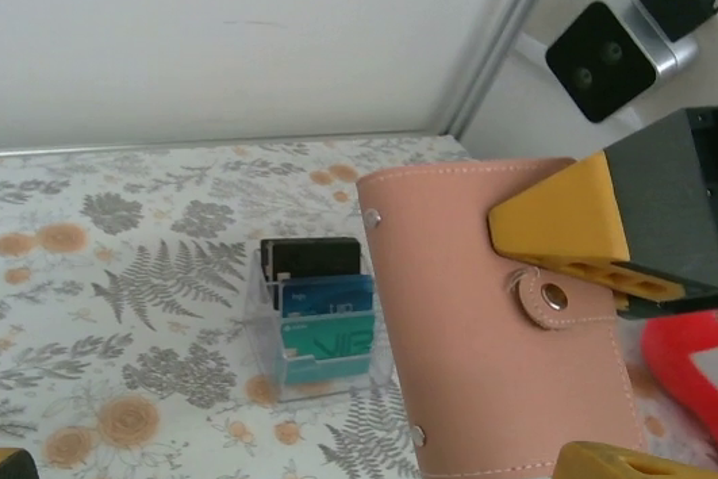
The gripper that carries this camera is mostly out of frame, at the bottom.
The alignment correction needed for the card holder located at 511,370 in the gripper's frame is 7 cm to the right and 3 cm down.
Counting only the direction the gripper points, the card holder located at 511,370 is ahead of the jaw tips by 7 cm.
